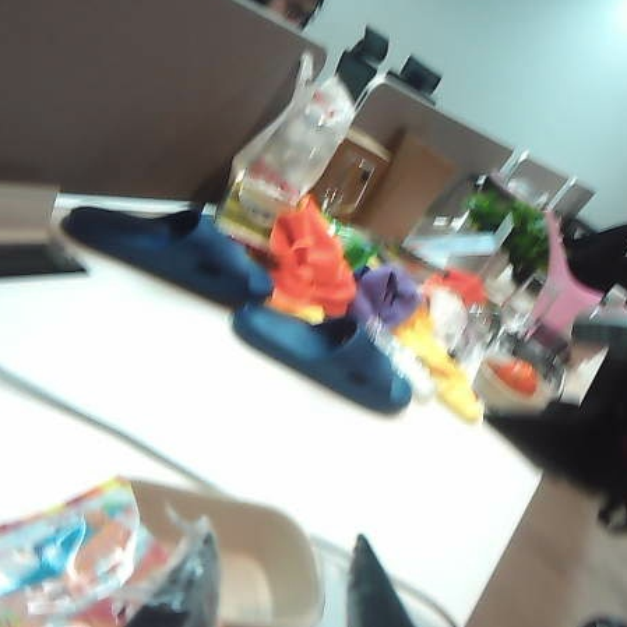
Looking at this photo, what's the depth of the bag seen at (13, 566)? Report lengths in inches. Round it. Leave out the unit.
Answer: 10
Quick one: in the hand's frame, is the bag seen at (13, 566) up or down from the tool line, and how far? Report lengths in inches. Round it. Leave out the unit. Use signs: + is up.
Answer: -6
What is the lateral distance, with direction, from the gripper tips to the bag seen at (13, 566)? Report lengths in inches. Round it. Leave out the unit. Count right as positive.
Answer: -5
